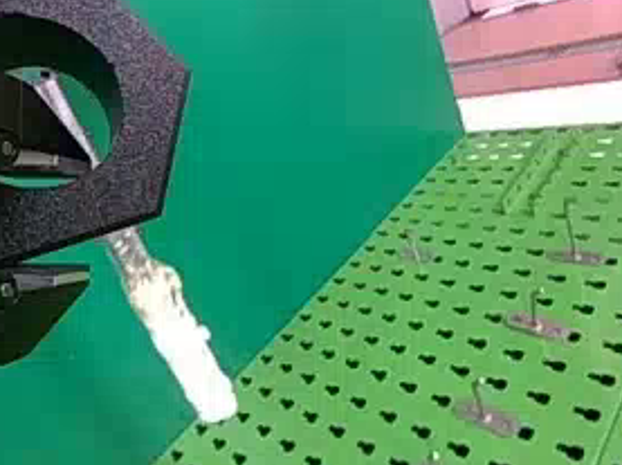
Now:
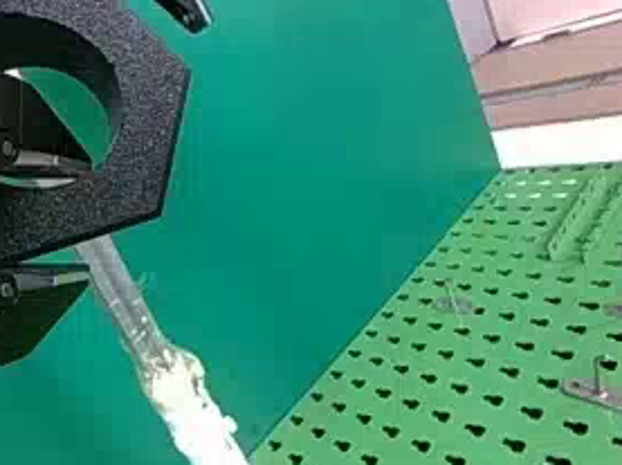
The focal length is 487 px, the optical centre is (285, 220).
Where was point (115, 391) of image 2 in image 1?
[96, 326]
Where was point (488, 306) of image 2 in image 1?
[446, 255]
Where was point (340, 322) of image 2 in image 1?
[309, 270]
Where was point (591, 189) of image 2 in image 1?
[545, 151]
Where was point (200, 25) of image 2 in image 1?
out of view
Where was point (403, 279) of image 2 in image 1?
[369, 232]
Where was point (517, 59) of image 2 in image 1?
[486, 30]
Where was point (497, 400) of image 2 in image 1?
[448, 334]
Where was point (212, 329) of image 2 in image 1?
[188, 271]
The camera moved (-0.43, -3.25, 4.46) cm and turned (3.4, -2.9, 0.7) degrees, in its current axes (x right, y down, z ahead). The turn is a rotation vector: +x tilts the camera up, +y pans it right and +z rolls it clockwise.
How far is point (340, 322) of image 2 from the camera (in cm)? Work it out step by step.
Same point in image 1: (309, 270)
Lens distortion: small
Without the rotation = (309, 270) rotated by (-3.4, 2.9, -0.7) degrees = (335, 299)
Parallax in y = 299 − 322 = -23 px
Pixels from centre = 299 − 220 = 79 px
Depth = (focal length × move down − pixels from centre × move ahead) / parallax = (487 × (-3.25) − 79 × 4.46) / (-23) = (-1582.75 − 352.34) / (-23) = -1935.09 / (-23) = 84.1 cm
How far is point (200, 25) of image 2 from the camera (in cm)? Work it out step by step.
Same point in image 1: out of view, so can't triangulate
Depth ≈ 31.4 cm
